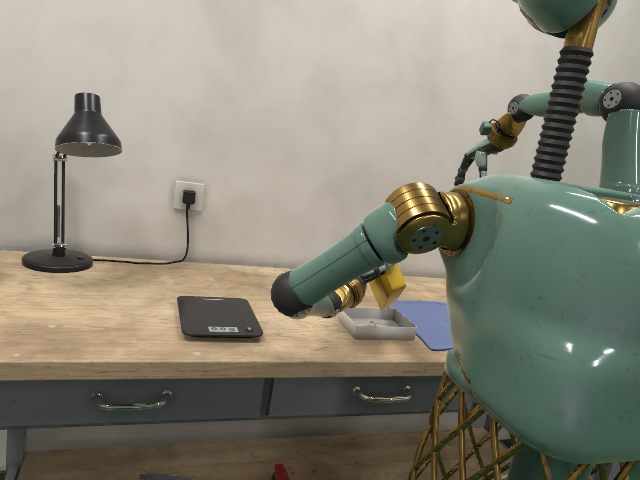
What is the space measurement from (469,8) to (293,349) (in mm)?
1255

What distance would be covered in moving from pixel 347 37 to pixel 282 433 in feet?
4.445

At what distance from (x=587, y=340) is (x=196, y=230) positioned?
1.215 metres

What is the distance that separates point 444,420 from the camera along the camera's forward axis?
205.9cm

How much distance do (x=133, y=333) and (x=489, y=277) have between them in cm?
71.6

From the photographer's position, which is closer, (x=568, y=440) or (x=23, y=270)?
(x=568, y=440)

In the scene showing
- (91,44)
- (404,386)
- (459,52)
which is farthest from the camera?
(459,52)

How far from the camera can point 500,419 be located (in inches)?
24.75

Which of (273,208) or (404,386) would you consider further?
(273,208)

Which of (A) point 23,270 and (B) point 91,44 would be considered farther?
(B) point 91,44

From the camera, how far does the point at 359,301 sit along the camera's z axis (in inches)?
41.18

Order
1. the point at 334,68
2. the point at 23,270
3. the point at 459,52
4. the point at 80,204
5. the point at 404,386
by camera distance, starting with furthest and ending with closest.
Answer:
the point at 459,52
the point at 334,68
the point at 80,204
the point at 23,270
the point at 404,386

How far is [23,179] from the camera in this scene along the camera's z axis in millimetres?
1382

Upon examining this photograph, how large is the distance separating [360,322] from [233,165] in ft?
2.040

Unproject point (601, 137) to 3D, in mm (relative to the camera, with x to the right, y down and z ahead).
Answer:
(1069, -389, 1947)

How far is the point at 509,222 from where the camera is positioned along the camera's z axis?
621mm

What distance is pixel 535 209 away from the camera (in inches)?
23.57

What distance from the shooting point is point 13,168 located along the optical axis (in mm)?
1368

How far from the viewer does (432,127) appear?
1.718 metres

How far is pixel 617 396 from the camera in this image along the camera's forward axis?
54.6 cm

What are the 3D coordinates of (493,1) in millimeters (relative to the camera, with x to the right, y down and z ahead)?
(566, -778, 1673)

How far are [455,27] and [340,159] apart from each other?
1.857 feet

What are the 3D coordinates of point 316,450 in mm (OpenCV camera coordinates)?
(-12, 710, 1729)
